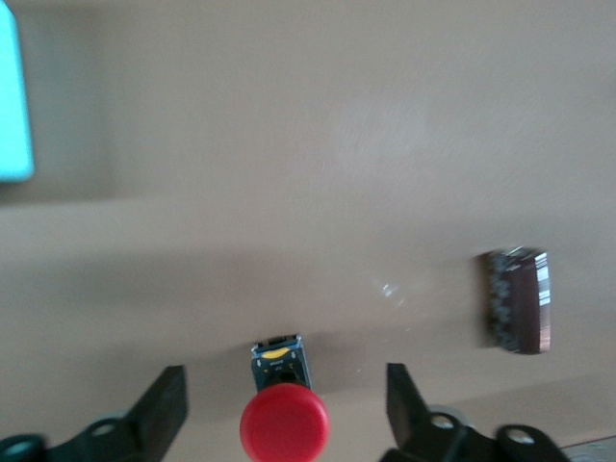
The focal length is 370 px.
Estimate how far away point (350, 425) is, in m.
0.238
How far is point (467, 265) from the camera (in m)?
0.239
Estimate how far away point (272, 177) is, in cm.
22.2
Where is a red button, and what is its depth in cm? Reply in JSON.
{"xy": [283, 423], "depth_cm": 15.5}
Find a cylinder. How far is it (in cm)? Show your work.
Pixel: (518, 299)
Endpoints: (518, 247), (522, 353)
Size in the image = √((522 - 518)² + (353 - 247)²) = 106 px
Real size ≈ 6.5 cm
Depth = focal length · real size / size in the image = 370 · 6.5 / 106 = 22.7 cm
